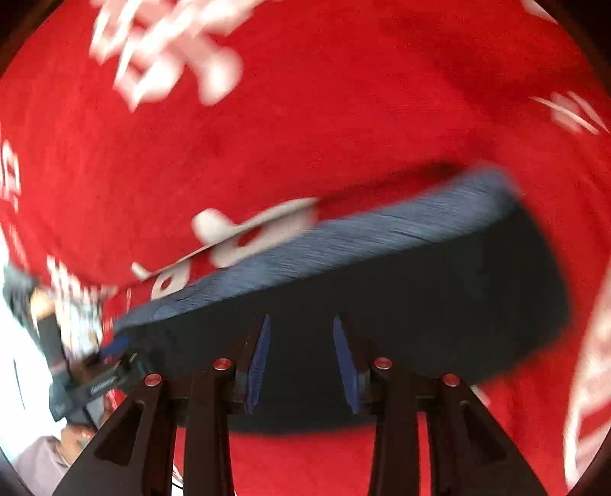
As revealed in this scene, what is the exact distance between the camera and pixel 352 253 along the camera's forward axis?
17.0cm

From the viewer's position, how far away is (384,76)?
113 mm

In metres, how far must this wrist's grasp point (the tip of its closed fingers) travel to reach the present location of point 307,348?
0.047

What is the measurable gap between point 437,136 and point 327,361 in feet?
0.613

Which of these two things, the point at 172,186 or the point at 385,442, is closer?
the point at 385,442

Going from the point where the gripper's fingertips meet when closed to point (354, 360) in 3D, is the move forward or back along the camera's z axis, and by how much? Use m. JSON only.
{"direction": "back", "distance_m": 0.048}

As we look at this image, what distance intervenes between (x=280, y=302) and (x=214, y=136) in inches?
5.39

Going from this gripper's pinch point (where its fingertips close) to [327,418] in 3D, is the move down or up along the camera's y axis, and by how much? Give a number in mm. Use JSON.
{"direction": "down", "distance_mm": 84}

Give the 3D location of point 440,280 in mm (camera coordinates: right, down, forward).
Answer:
(94, 15, 138)

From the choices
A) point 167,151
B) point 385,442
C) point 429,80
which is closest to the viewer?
point 385,442

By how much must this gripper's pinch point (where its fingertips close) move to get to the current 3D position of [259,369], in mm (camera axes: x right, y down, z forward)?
(-18, 10, -40)

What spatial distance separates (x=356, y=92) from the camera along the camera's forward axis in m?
0.122

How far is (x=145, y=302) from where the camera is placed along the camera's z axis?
13.47 inches

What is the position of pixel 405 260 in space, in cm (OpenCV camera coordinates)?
(7.3, 0.2, 15.3)

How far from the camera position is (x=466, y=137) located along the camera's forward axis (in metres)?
0.137

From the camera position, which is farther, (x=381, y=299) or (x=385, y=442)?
(x=381, y=299)

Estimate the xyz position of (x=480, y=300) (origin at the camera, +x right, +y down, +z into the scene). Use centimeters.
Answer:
(12.0, 2.8, 12.1)

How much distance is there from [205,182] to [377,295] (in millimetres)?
153

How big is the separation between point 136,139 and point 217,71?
86 mm

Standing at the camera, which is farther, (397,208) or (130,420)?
(397,208)

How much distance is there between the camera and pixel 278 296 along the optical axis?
0.621ft

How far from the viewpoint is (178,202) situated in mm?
183

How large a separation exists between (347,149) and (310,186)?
42 mm

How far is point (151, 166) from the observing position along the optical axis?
157 mm

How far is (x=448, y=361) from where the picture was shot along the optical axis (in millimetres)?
120

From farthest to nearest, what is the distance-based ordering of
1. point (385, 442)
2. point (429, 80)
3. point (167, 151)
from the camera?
point (167, 151)
point (429, 80)
point (385, 442)

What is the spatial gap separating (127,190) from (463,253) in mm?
284
